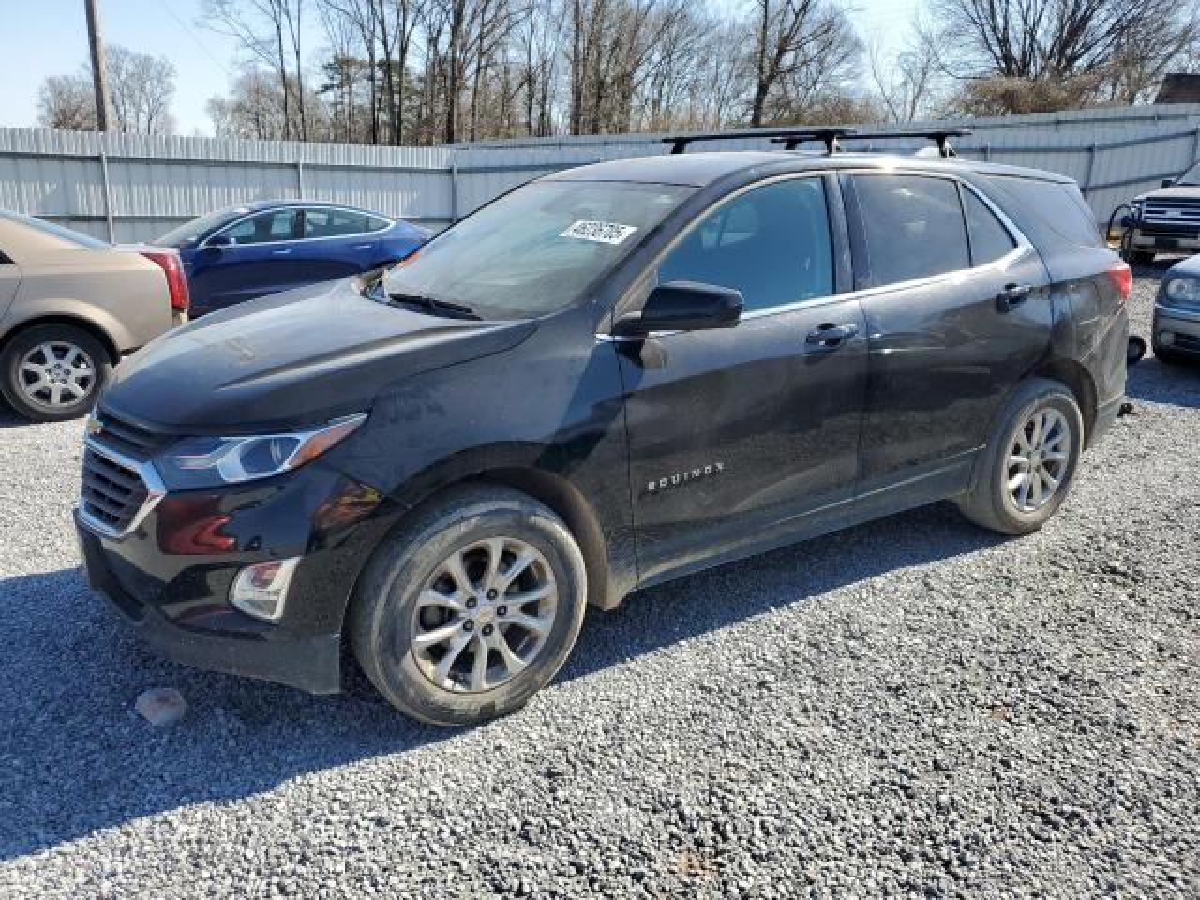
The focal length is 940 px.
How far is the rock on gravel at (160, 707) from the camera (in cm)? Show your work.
Edges: (134, 707), (187, 707)
Actual size ≈ 17.2 cm
Size in the image = 187 − 134 = 53 px
Depth = focal length × actual size ÷ size in the image = 940 × 17.2 ÷ 53 = 305.1 cm
